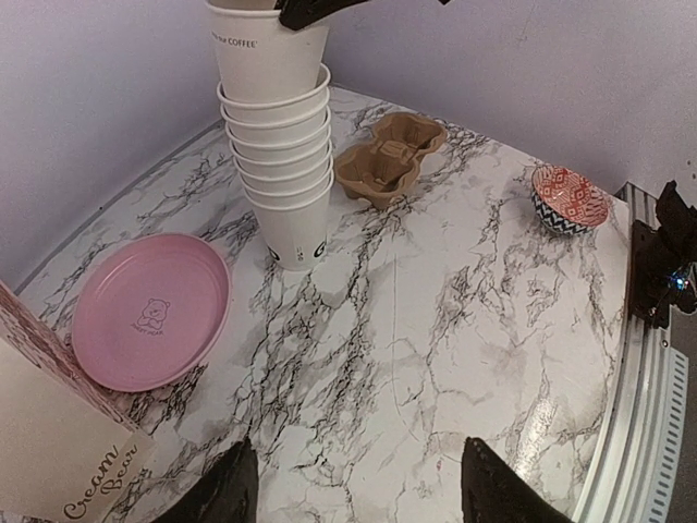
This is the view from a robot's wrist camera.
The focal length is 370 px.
1. Would lifting the paper bag located at <71, 452> straight up in the picture leave it on the right side of the image?
(A) yes
(B) no
B
2. Which way should the pink plate located at <150, 313> slide to reach the nearer side edge of the photo, left or right?
(A) right
(B) left
B
